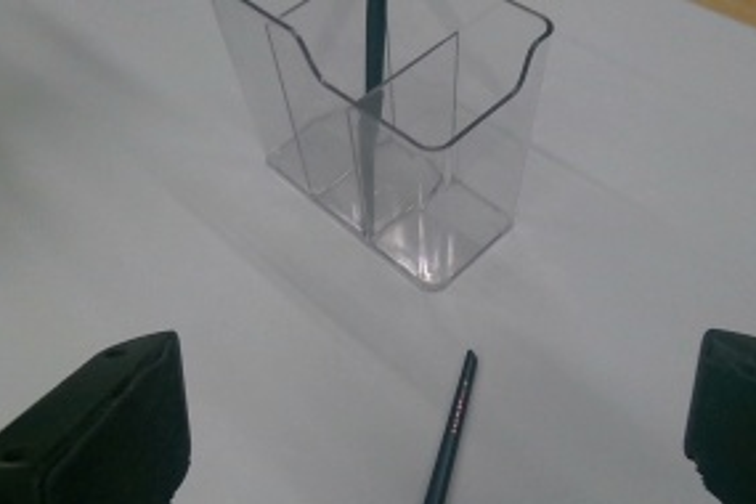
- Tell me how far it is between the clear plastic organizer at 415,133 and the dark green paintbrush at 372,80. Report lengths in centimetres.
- 3.1 centimetres
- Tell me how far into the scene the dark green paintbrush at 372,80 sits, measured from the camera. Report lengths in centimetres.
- The depth is 24.4 centimetres.
